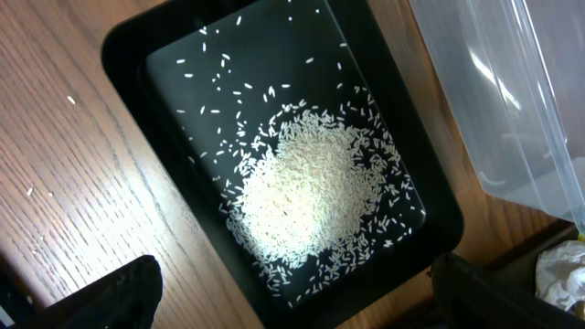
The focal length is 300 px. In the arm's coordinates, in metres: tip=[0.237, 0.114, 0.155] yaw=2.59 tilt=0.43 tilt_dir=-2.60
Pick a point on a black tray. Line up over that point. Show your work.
Black tray: at (153, 96)
Spot straight below the gripper: (254, 190)
Gap right in the picture: about -0.078 m
Gap up in the picture: about 0.075 m
Picture right, in the arm's axes = (cos(yaw), sin(yaw)) = (cos(2.59), sin(2.59)) = (-0.852, 0.524)
Picture up, in the arm's axes = (-sin(yaw), cos(yaw)) = (-0.524, -0.852)
Move = gap right * picture right + gap up * picture up = -0.078 * (-0.852, 0.524) + 0.075 * (-0.524, -0.852) = (0.027, -0.105) m
New position = tip + move = (0.237, 0.114) + (0.027, -0.105) = (0.264, 0.009) m
Length of the move = sqrt(0.027^2 + (-0.105)^2) = 0.108 m
Already lined up (within 0.02 m)? 0.108 >= 0.02, so no
